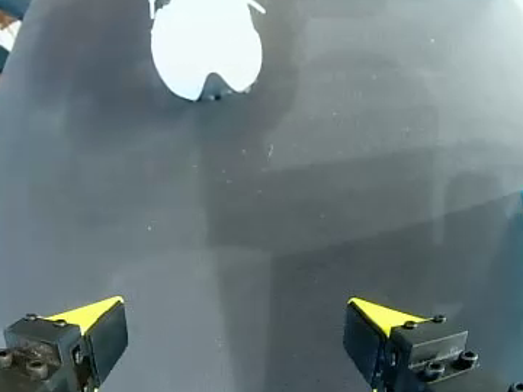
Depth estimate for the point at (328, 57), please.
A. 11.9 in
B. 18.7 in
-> A
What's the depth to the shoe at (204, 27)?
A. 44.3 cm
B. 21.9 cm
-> B
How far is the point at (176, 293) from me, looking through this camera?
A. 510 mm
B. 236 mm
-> B
